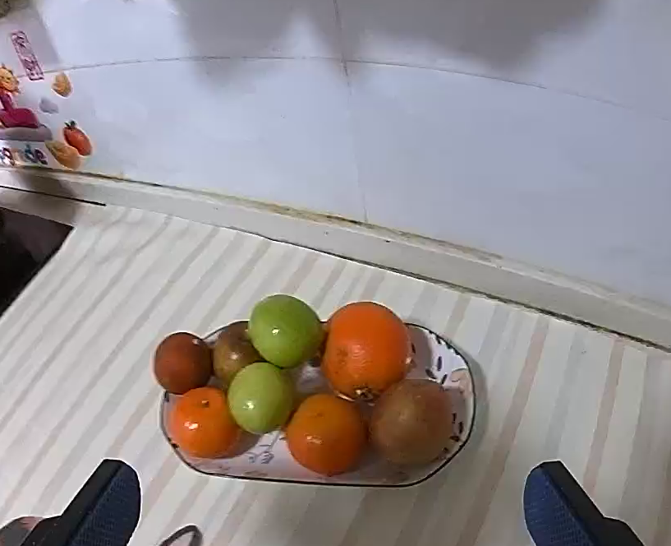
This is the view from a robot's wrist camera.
The estimated distance from the bowl at (448, 449) to the striped tabletop at (580, 424) is 12.7 cm.
The estimated distance from the spot at pixel (535, 245) to the spot at pixel (84, 153) is 61.9 cm.
The estimated distance from the spot at pixel (651, 178) to the spot at pixel (471, 80) is 16.1 cm.
The estimated distance from the spot at pixel (374, 87) to the spot at pixel (122, 174) is 42.6 cm.
The range from the camera to the spot at pixel (122, 174) is 67.3 cm.
